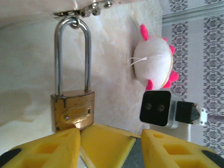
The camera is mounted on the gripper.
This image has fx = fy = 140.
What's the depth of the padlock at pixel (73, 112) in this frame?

9.0 cm from the camera.

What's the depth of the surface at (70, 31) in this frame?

15.3 cm from the camera.

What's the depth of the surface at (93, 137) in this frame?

9.9 cm from the camera.

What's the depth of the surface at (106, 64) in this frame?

22.1 cm from the camera.

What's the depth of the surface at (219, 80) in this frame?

56.7 cm from the camera.

